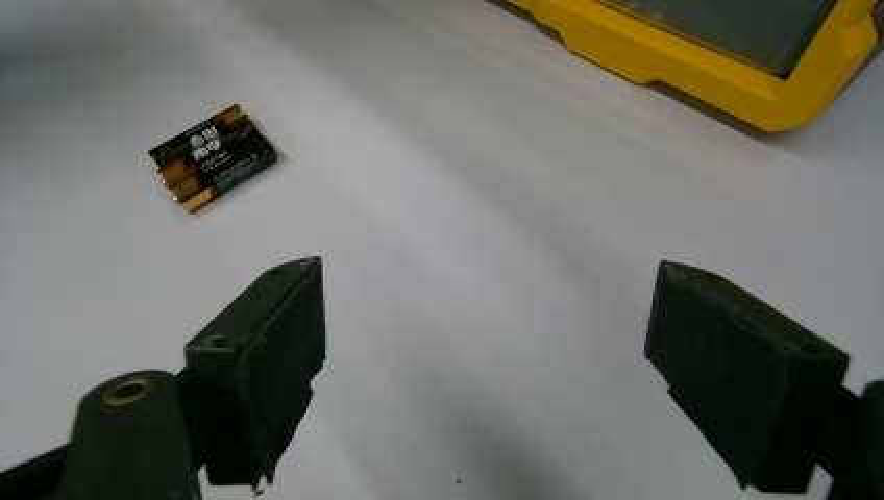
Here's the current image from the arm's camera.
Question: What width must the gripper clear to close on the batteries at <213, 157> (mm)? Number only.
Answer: 49

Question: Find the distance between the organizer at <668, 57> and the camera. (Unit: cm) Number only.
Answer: 22.0

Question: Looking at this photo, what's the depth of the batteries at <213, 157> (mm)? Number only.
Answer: 216

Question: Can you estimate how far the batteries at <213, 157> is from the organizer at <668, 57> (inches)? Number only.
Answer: 8.9

